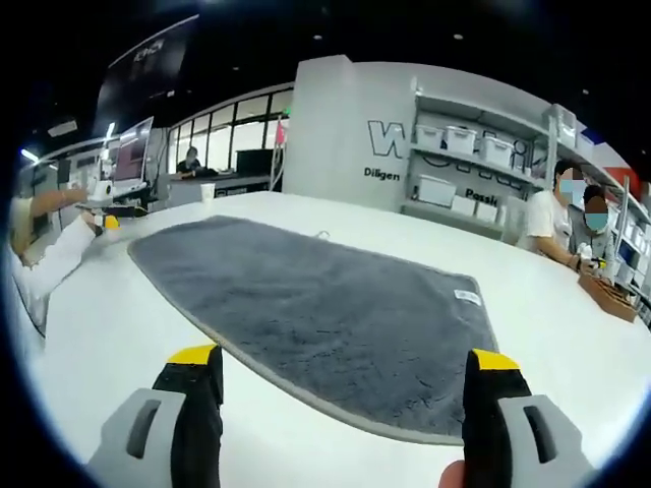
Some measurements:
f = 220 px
(1) delta depth the spot at pixel x=363, y=95 vs the towel near x=315, y=315?
Solution: approx. 2.0 metres
(2) Camera-wise, the spot at pixel x=456, y=402 or the spot at pixel x=395, y=99, which is closer?
Solution: the spot at pixel x=456, y=402
(3) For this image, is the camera closer to the spot at pixel x=225, y=195 or not, when compared with the spot at pixel x=277, y=220?
Solution: no
(4) Please report the distance between the lens and the spot at pixel x=261, y=241.
Solution: approx. 0.4 metres
(5) Could you estimate how far the spot at pixel x=346, y=79 is from the camera?
Solution: approx. 2.2 metres
(6) How far from the spot at pixel x=456, y=402 is the towel near x=315, y=315?
Solution: approx. 0.2 metres
(7) how far the spot at pixel x=363, y=95 from the spot at pixel x=395, y=99
Solution: approx. 0.4 metres
(8) distance the spot at pixel x=277, y=220 and the spot at pixel x=225, y=195
Solution: approx. 2.1 metres
